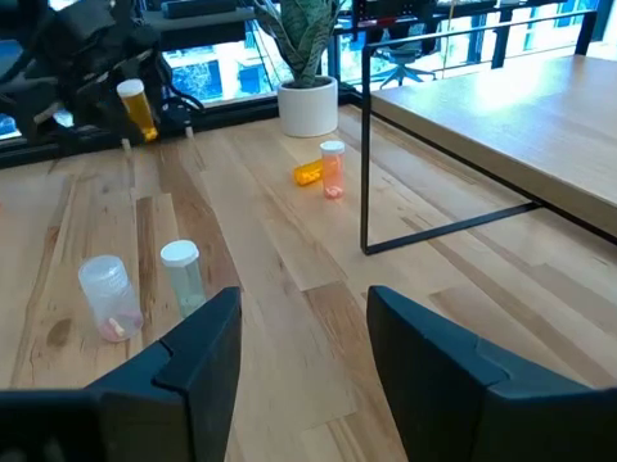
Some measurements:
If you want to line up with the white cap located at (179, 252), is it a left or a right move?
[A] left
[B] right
[A] left
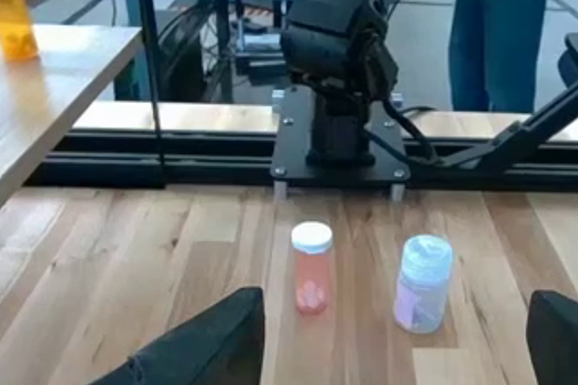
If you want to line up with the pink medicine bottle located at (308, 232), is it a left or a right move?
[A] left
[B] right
[A] left
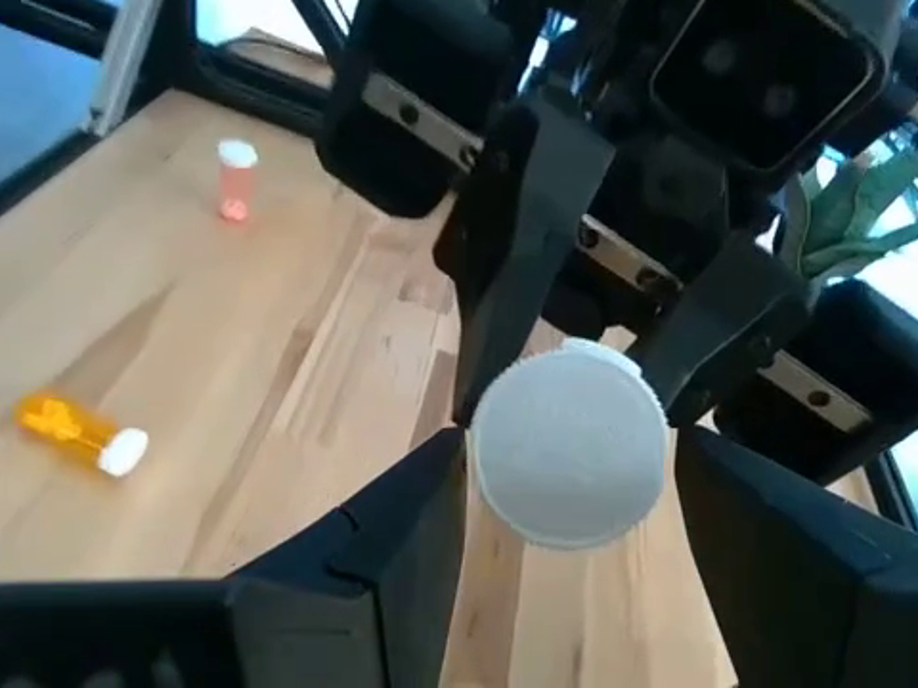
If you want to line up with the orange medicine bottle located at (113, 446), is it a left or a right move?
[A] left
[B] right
[A] left
